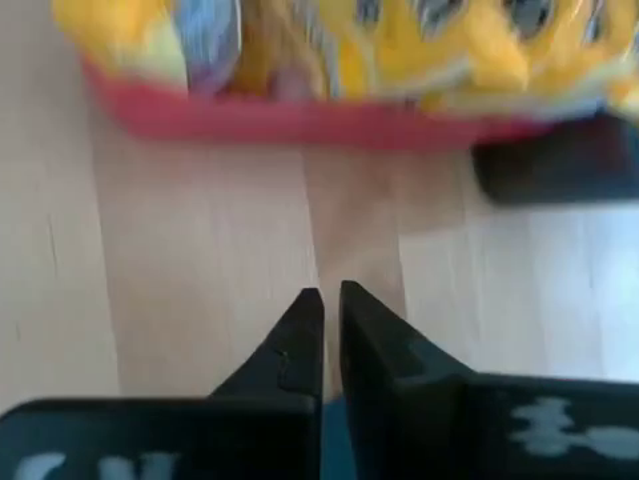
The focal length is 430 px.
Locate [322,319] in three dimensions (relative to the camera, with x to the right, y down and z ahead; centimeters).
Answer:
(0.0, 1.6, 9.0)

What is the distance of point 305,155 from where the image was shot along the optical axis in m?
0.197

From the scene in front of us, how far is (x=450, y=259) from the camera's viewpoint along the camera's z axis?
231mm

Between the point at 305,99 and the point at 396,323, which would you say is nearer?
the point at 396,323

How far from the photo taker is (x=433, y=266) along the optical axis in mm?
225

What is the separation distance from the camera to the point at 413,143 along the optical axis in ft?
0.682

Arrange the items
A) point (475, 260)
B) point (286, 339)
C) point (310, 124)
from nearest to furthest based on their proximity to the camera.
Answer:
point (286, 339) < point (310, 124) < point (475, 260)

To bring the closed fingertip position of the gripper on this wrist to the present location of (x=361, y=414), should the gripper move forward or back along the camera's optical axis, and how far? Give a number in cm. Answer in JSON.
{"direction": "back", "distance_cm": 3.0}

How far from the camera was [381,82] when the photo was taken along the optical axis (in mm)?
128

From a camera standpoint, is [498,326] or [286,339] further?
[498,326]

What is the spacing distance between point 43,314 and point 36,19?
109 mm

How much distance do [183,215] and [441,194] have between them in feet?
0.434

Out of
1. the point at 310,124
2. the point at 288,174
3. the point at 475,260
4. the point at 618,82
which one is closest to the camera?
the point at 618,82

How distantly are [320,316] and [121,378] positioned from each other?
0.106 metres

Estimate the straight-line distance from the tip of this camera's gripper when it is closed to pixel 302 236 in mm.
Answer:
87

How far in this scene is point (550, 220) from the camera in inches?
10.47

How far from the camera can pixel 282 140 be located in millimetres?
188

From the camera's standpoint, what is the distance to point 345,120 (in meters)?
0.165

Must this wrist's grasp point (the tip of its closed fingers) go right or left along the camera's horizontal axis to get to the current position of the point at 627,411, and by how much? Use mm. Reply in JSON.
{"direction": "right", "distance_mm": 26}

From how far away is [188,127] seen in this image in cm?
16.0

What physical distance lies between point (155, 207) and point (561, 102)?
14.2 cm

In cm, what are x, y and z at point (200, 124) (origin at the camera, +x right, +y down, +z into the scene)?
(-4.4, -4.3, 15.8)

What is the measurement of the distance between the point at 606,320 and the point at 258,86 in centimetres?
25.8

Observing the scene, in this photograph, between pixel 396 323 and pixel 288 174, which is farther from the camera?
pixel 288 174

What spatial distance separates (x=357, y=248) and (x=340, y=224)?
1.4cm

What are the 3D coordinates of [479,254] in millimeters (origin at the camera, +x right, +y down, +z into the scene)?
(84, 7, 240)

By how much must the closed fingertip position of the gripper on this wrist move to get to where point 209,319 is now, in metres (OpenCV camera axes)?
(-0.044, 0.013, 0.063)
